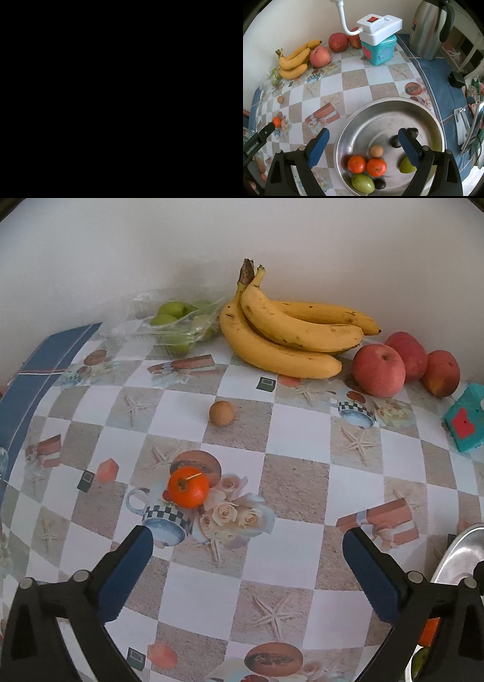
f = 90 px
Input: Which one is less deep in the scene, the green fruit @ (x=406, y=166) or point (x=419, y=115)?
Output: The green fruit @ (x=406, y=166).
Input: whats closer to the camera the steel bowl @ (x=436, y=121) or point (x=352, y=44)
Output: The steel bowl @ (x=436, y=121).
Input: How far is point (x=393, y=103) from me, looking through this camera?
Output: 18.1 cm.
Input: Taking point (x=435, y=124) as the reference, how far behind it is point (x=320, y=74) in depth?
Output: 10.9 cm.
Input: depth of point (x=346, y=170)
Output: 15.3 cm.
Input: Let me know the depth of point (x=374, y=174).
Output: 13.2 cm.
